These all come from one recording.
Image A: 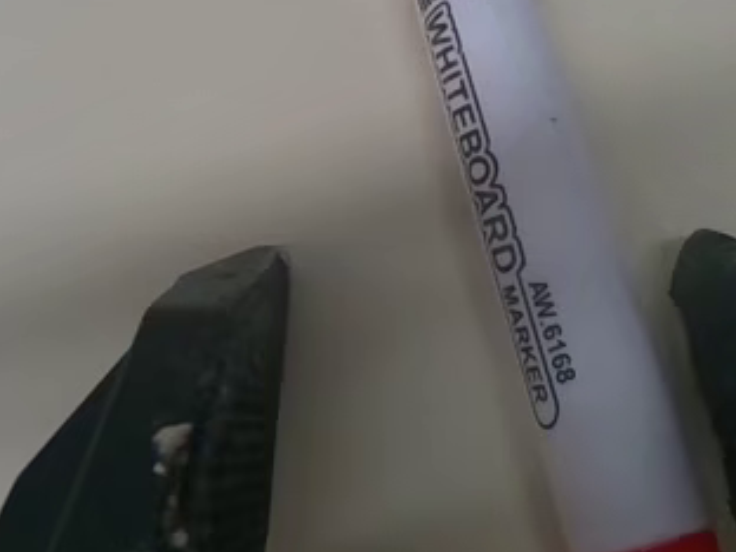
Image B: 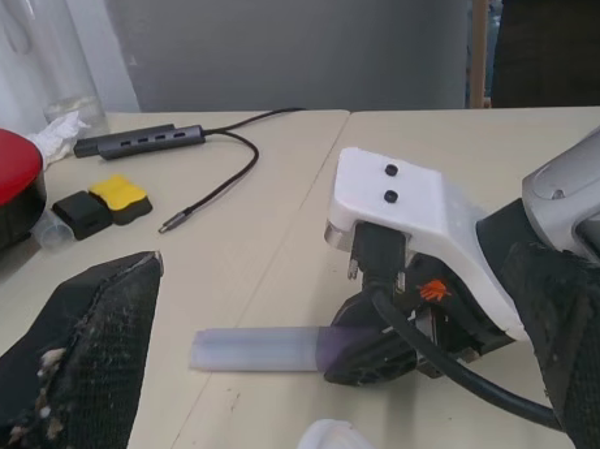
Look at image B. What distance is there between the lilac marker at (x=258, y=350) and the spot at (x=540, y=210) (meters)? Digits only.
0.183
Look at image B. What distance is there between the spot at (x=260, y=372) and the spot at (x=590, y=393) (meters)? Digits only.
0.248
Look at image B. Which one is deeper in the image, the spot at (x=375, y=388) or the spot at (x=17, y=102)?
spot at (x=17, y=102)
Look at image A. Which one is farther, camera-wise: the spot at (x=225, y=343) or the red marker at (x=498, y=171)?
red marker at (x=498, y=171)
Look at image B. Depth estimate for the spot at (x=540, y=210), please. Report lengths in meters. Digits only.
0.207
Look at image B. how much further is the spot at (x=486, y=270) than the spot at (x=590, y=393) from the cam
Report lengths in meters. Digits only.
0.135
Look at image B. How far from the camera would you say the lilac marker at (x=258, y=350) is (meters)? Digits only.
0.315
